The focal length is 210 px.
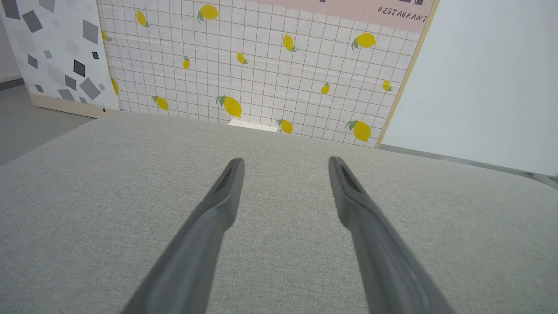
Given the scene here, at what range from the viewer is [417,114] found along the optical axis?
1070 millimetres

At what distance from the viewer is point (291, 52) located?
828mm

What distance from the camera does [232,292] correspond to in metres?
0.179

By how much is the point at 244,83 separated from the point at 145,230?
2.585ft

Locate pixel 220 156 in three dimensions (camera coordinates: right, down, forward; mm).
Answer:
(-91, 11, 341)

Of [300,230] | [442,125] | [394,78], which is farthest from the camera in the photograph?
[442,125]

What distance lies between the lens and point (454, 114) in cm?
104.5

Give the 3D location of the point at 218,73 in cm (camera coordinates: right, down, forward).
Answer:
(-25.1, -32.3, 90.3)

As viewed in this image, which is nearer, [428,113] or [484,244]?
[484,244]

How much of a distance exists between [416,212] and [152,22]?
1.059m

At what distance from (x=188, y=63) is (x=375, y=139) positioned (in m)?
0.881

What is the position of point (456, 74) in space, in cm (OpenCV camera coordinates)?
(83.0, -34.9, 95.3)

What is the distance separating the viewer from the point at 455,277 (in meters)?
0.211

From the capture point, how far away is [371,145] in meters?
0.974

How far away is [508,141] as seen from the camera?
1.077 meters

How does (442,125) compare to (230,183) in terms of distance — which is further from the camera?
(442,125)

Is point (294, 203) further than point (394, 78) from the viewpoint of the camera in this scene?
No

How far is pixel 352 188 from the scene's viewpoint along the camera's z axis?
8.8 centimetres

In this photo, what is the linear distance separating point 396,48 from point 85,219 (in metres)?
0.966

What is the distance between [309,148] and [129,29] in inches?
37.26

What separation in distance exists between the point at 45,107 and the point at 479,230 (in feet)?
5.949

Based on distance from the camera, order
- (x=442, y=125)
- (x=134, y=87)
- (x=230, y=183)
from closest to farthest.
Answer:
(x=230, y=183) → (x=134, y=87) → (x=442, y=125)

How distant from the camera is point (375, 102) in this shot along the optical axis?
2.892 feet
